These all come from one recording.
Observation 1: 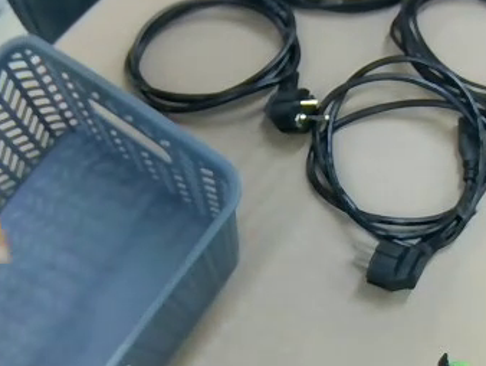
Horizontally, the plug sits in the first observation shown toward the right.
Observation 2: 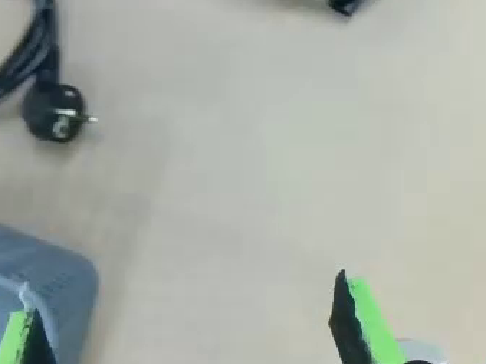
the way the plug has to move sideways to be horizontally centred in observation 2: right.
